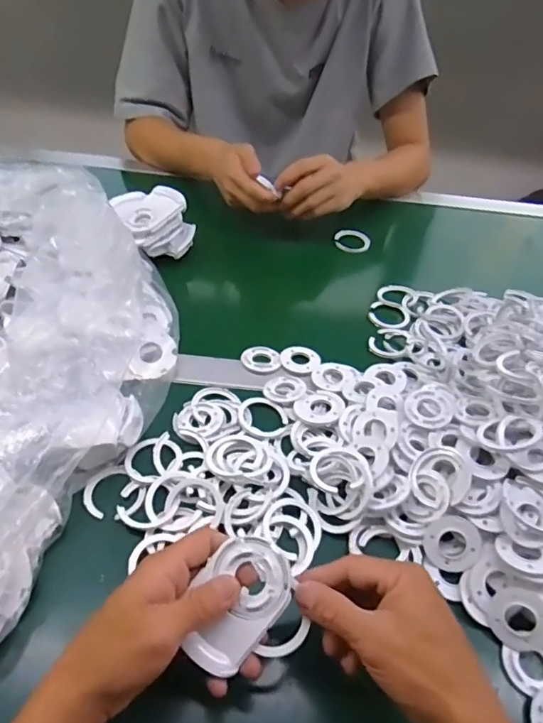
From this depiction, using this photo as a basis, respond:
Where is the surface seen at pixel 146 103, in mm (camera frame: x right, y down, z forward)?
(-205, -425, 861)

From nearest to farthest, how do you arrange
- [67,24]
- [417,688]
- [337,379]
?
[417,688], [337,379], [67,24]

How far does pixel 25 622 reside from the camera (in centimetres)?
39.5

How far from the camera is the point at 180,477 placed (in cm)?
45.7

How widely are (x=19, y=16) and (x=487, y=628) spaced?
220.0cm

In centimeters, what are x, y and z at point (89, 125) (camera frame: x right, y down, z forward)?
(-74.6, -97.1, 215.3)

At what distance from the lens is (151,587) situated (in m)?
0.32

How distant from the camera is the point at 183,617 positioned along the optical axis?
0.32 metres

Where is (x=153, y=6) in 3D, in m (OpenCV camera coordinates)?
(-0.173, -0.519, 0.765)

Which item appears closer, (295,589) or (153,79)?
(295,589)

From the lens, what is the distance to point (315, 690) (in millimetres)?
390

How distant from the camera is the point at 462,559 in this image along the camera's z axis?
42.5 centimetres

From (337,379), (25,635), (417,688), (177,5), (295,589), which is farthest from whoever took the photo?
(177,5)

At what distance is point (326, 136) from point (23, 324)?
61.7 cm

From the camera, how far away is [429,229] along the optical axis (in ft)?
6.53

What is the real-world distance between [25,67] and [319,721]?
224.1cm

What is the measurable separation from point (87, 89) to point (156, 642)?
2.25 meters

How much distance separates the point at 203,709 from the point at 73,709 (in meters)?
0.13

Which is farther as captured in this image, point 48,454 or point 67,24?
point 67,24

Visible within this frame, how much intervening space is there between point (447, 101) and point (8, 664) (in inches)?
99.99

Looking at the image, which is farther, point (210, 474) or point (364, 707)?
point (210, 474)

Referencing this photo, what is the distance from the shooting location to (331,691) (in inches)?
15.24

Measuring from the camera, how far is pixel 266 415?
520 mm
